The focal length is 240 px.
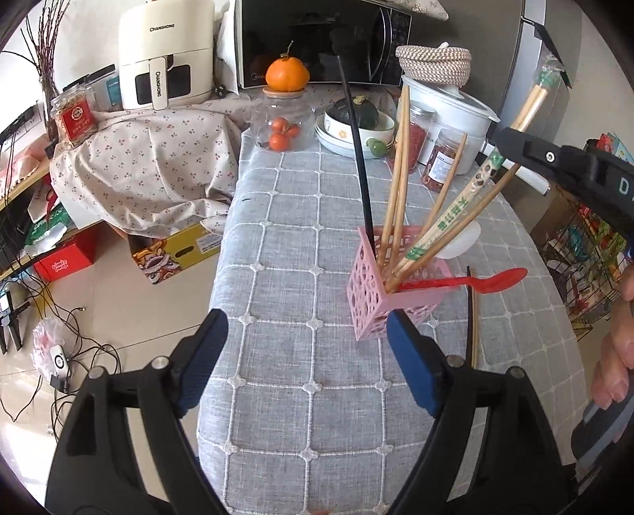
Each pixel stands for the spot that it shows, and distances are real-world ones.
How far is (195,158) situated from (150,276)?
33.9 centimetres

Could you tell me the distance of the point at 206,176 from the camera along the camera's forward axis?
0.540m

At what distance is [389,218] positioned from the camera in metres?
0.202

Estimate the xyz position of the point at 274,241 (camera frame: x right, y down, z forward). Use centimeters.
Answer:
(-4.1, -1.1, 31.8)

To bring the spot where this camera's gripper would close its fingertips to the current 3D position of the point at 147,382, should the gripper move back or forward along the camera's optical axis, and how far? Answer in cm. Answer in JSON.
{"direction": "back", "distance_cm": 7.3}

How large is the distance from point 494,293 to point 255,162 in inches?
18.55

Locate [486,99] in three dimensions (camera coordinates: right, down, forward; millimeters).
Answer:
(515, -429, 453)

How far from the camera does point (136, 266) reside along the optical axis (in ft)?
2.068

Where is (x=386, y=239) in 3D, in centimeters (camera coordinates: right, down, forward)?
(7.2, -0.8, 20.8)

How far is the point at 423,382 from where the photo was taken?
0.223 ft

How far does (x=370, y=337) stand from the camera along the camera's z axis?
23.7 centimetres

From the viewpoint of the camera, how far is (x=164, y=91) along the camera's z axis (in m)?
0.340

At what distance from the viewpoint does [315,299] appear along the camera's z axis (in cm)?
27.1

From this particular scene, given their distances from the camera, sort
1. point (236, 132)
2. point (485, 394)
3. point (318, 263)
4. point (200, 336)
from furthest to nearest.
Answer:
point (236, 132) > point (318, 263) > point (200, 336) > point (485, 394)

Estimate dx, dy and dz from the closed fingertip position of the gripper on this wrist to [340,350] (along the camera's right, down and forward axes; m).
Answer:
(0.036, 0.069, 0.103)

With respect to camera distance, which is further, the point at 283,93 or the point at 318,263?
the point at 283,93

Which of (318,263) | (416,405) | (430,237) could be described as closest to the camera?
(430,237)

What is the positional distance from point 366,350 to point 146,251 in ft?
1.786

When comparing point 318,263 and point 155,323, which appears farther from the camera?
point 155,323

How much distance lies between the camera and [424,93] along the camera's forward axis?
359mm

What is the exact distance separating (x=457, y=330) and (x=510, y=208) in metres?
0.391

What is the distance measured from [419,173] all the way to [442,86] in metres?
0.216

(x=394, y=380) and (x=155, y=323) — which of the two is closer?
(x=394, y=380)

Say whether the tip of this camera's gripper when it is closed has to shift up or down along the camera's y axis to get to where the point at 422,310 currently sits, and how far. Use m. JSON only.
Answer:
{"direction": "down", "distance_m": 0.022}

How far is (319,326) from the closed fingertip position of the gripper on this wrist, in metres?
0.128

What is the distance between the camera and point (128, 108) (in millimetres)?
378

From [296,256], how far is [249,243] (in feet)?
0.211
